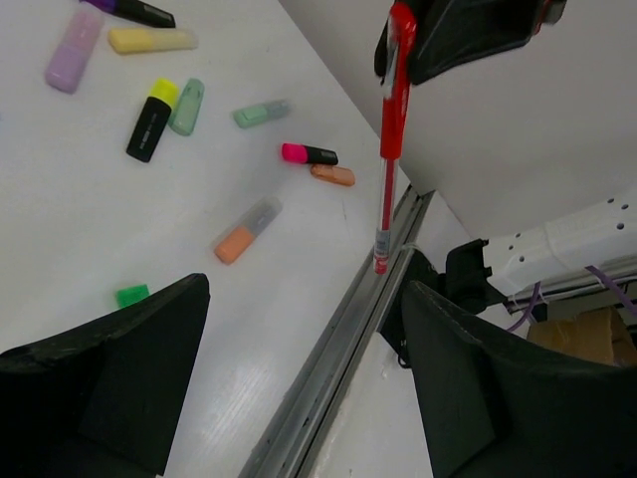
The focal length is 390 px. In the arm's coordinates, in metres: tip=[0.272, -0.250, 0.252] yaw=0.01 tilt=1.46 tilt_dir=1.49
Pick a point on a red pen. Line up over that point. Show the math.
Red pen: at (401, 22)
Going straight down, the gripper lands at: (113, 382)
Offset right in the picture ≈ -0.004 m
Offset up in the picture ≈ 0.091 m
Picture right, in the arm's axes = (cos(yaw), sin(yaw)) = (cos(0.01), sin(0.01)) = (1.000, 0.010)
Picture up, in the arm's axes = (-sin(yaw), cos(yaw)) = (-0.010, 1.000)
Move = offset right × picture right + offset up × picture up = -0.004 × (1.000, 0.010) + 0.091 × (-0.010, 1.000) = (-0.005, 0.091) m
Target = tip + move = (0.272, -0.250) + (-0.005, 0.091) = (0.267, -0.159) m
Length of the move = √((-0.005)² + 0.091²) = 0.091 m
Already lined up (within 0.02 m)? 0.091 ≥ 0.02, so no
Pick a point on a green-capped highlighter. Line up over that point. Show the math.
Green-capped highlighter: at (186, 112)
Going straight down, the gripper lands at: (113, 382)
Offset right in the picture ≈ -0.006 m (measured parallel to the ground, though from here the point appears right of the landing spot)
Offset up in the picture ≈ 0.287 m
Picture right, in the arm's axes = (cos(yaw), sin(yaw)) = (cos(0.01), sin(0.01)) = (1.000, 0.010)
Picture up, in the arm's axes = (-sin(yaw), cos(yaw)) = (-0.010, 1.000)
Move = offset right × picture right + offset up × picture up = -0.006 × (1.000, 0.010) + 0.287 × (-0.010, 1.000) = (-0.009, 0.287) m
Target = tip + move = (0.272, -0.250) + (-0.009, 0.287) = (0.263, 0.037) m
Length of the move = √((-0.009)² + 0.287²) = 0.287 m
Already lined up (within 0.02 m)? 0.287 ≥ 0.02, so no
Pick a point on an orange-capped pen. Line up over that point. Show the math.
Orange-capped pen: at (334, 174)
Going straight down, the gripper lands at: (113, 382)
Offset right in the picture ≈ 0.221 m
Offset up in the picture ≈ 0.327 m
Picture right, in the arm's axes = (cos(yaw), sin(yaw)) = (cos(0.01), sin(0.01)) = (1.000, 0.010)
Picture up, in the arm's axes = (-sin(yaw), cos(yaw)) = (-0.010, 1.000)
Move = offset right × picture right + offset up × picture up = 0.221 × (1.000, 0.010) + 0.327 × (-0.010, 1.000) = (0.218, 0.329) m
Target = tip + move = (0.272, -0.250) + (0.218, 0.329) = (0.490, 0.079) m
Length of the move = √(0.218² + 0.329²) = 0.395 m
Already lined up (within 0.02 m)? 0.395 ≥ 0.02, so no
